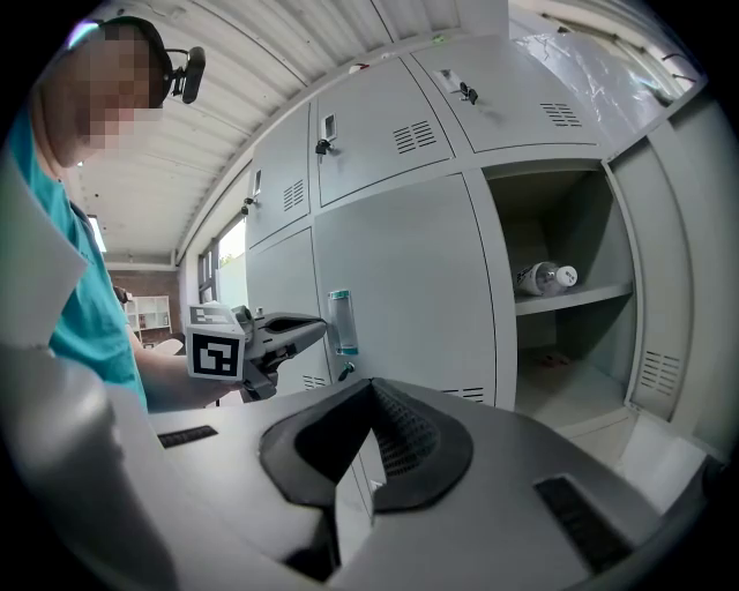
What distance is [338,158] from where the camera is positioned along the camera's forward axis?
30.6 cm

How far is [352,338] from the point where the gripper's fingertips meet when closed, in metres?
0.197

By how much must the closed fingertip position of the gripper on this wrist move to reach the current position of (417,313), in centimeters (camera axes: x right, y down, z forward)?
(7.3, -2.4, 14.5)

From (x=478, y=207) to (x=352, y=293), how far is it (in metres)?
0.237

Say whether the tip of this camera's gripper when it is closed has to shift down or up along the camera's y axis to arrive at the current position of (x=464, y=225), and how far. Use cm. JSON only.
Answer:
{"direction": "up", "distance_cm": 14.8}

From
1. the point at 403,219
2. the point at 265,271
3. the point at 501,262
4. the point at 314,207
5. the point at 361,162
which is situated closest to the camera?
the point at 501,262

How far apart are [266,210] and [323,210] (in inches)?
8.90

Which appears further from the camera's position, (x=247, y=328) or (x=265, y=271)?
(x=265, y=271)

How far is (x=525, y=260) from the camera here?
451 mm

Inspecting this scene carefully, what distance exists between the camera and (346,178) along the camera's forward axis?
0.978 feet

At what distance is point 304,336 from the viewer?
0.237 m

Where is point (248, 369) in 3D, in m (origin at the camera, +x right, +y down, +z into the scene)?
(-0.150, 0.093, 0.176)

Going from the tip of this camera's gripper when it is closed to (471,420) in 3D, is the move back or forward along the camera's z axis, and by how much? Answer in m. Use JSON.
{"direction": "back", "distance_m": 0.051}

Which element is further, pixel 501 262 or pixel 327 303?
pixel 327 303

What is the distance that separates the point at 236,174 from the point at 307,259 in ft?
6.666

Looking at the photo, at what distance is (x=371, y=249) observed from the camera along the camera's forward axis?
280 millimetres

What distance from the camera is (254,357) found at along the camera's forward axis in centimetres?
17.9

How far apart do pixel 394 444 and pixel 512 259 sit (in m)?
0.621

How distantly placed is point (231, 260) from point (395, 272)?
106.64 inches

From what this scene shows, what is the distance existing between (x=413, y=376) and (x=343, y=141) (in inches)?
18.75

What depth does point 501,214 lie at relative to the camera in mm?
374

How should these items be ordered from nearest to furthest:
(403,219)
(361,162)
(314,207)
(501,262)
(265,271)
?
1. (501,262)
2. (403,219)
3. (361,162)
4. (314,207)
5. (265,271)

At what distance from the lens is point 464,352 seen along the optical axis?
0.730ft

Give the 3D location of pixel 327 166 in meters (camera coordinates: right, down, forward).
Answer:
(-0.096, -0.271, 0.318)

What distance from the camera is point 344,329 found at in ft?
1.005

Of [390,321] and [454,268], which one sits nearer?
[454,268]

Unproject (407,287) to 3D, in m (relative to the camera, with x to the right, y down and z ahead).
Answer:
(0.052, -0.008, 0.257)
